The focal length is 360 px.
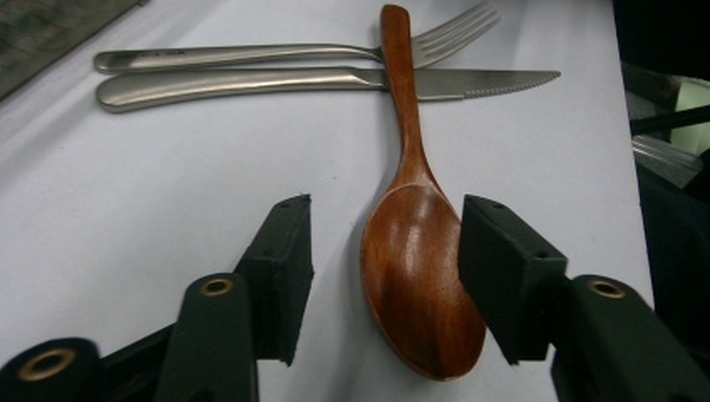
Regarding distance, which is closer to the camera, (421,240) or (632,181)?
(421,240)

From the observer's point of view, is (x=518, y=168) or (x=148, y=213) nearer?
(x=148, y=213)

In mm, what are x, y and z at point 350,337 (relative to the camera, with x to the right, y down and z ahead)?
(-1, 43, 115)

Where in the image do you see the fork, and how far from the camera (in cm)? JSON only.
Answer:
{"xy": [253, 56], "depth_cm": 17.0}

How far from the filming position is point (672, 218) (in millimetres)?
247

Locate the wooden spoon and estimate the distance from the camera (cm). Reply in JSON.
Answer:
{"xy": [419, 277], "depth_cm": 11.3}

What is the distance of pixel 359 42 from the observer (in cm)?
19.7

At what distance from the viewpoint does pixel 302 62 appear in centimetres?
17.9

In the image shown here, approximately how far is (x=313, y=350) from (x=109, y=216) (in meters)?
0.084

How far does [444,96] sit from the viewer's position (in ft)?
0.583

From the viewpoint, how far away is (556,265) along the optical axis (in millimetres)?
65

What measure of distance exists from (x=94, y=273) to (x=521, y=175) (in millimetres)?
167

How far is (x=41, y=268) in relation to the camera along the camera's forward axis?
11.3 centimetres

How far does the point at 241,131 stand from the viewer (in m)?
0.152

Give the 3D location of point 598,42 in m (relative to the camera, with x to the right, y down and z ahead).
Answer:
(0.155, -0.101, 0.230)

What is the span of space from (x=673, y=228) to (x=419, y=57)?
0.689 feet

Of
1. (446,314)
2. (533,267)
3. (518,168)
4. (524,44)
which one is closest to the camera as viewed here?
(533,267)

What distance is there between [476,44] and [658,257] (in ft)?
0.601

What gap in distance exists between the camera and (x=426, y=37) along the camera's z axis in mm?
194
